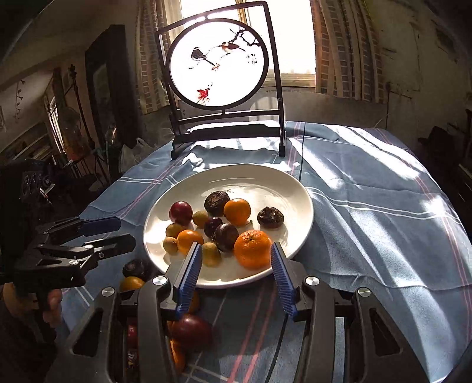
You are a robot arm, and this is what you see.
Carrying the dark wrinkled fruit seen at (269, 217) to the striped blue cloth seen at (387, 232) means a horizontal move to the right in the frame.
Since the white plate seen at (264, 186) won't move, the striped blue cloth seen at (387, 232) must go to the left in the image to meet it.
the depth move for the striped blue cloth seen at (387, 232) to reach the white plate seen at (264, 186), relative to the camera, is farther
